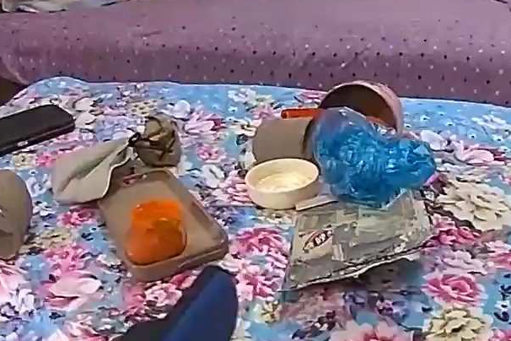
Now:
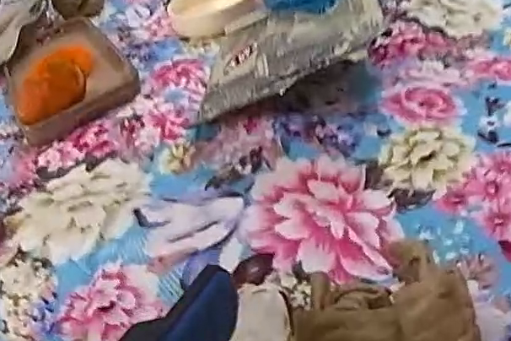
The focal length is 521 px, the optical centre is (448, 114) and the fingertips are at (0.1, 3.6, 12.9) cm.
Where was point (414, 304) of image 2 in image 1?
out of view
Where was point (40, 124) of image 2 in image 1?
[147, 266]
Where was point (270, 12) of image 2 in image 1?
[335, 199]
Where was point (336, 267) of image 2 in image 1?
out of view
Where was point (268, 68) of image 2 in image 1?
[343, 255]
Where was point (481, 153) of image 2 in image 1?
[496, 328]
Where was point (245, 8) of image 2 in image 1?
[313, 190]
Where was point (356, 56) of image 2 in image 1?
[411, 256]
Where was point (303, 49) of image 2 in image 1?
[370, 243]
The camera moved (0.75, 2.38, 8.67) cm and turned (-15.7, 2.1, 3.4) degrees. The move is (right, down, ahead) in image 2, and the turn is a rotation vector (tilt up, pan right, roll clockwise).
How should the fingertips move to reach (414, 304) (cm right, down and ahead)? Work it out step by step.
Same point in image 1: out of view, so can't triangulate
Depth by eye ≈ 11.3 cm
Right of the camera ≈ -0.8 cm
Down from the camera ≈ 4.3 cm
From the fingertips = (right, down, depth) - fingertips = (-0.8, 4.3, 11.3) - (0.1, 3.6, 12.9) = (-0.9, 0.7, -1.6) cm
Would closing now pinch that exact spot? yes
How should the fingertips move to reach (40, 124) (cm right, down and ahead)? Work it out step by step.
Same point in image 1: (147, 266)
Lens distortion: too large to triangulate
Depth by eye ≈ 20.0 cm
Right of the camera ≈ -20.3 cm
Down from the camera ≈ 0.5 cm
From the fingertips = (right, down, depth) - fingertips = (-20.3, 0.5, 20.0) - (0.1, 3.6, 12.9) = (-20.4, -3.1, 7.1) cm
Would closing now pinch that exact spot? no
